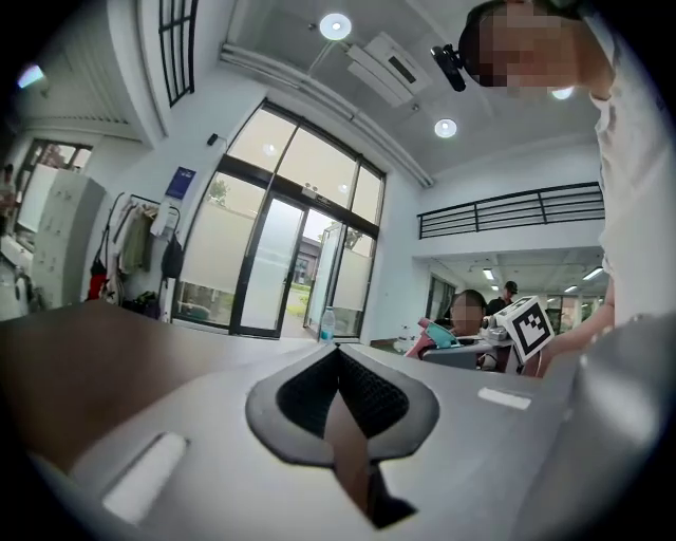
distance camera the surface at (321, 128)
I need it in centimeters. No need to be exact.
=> Maybe 291 centimeters.
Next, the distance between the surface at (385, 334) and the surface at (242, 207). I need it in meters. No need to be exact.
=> It's about 3.83 meters.
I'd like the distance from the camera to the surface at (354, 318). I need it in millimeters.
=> Approximately 3412 millimeters.
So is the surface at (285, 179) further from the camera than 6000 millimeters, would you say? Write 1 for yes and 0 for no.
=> 0
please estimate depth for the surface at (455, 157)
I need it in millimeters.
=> Roughly 3298 millimeters from the viewpoint.
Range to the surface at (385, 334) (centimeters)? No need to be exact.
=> Estimated at 350 centimeters.
